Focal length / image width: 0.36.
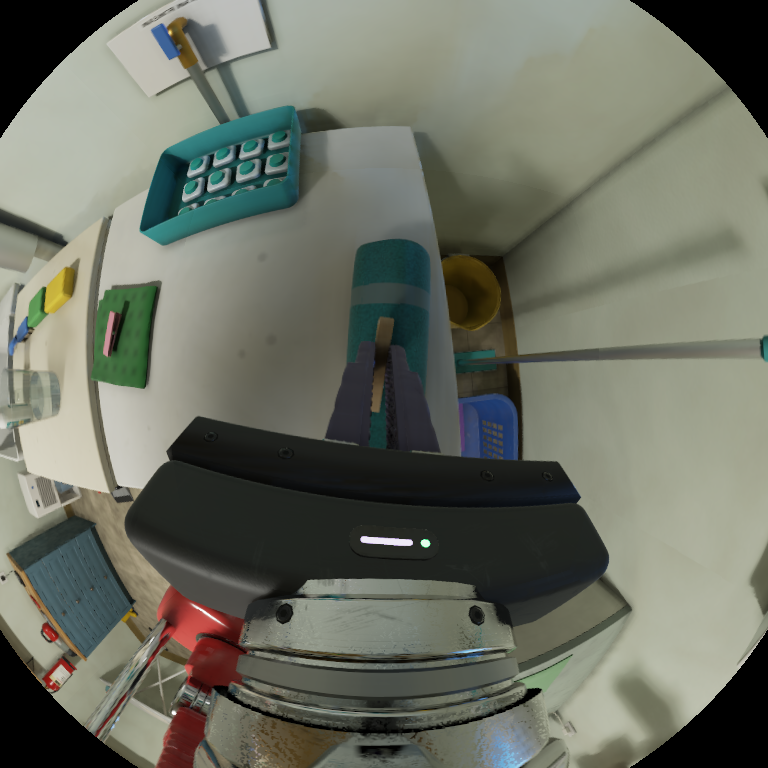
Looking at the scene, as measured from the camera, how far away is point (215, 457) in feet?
0.204

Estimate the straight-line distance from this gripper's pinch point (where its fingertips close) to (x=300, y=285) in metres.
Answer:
0.179

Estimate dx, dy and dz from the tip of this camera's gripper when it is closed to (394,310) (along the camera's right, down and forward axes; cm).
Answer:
(1.2, -4.6, 3.4)

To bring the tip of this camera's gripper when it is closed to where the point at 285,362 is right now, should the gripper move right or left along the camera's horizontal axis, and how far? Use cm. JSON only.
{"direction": "left", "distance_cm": 11.7}

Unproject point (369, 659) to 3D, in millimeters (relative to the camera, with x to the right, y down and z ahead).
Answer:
(-2, 38, 24)

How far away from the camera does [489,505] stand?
2.60 inches

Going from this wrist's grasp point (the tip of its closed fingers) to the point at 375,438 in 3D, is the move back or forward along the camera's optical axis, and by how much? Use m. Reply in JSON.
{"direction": "forward", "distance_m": 0.040}

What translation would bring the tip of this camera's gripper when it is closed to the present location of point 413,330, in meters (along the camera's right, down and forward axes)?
(0.030, -0.029, 0.040)

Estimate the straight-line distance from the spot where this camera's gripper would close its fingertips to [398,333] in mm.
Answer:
46

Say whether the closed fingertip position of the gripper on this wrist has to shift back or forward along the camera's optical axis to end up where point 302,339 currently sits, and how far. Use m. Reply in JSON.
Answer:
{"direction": "forward", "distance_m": 0.111}

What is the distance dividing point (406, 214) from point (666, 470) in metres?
0.770

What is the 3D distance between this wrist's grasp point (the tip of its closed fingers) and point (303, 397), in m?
0.153

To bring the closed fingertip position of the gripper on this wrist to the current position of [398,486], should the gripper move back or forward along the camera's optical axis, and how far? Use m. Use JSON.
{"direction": "back", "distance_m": 0.140}

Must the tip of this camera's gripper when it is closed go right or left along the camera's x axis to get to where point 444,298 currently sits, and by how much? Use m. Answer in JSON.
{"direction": "right", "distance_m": 0.078}

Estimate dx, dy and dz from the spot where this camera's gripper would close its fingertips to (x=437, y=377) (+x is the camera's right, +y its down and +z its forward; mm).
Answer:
(68, 12, 122)

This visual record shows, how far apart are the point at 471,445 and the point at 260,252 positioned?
1.163 meters

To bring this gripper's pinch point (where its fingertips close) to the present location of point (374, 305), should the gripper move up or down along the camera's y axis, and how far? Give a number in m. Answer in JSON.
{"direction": "up", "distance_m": 0.052}

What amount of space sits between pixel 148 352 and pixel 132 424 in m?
0.124

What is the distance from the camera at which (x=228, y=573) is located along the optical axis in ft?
0.124

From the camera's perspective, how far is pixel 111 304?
0.282 meters
